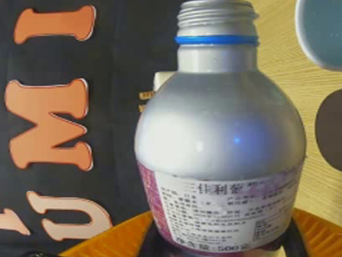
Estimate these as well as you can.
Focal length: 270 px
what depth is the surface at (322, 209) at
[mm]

~216 mm

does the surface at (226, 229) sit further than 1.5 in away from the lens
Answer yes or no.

yes

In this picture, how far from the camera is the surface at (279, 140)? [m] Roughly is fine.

~0.08 m

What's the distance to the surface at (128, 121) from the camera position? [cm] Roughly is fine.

~70 cm

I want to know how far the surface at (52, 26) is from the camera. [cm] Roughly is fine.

~63 cm

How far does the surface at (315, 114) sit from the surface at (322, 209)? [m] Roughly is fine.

~0.10 m

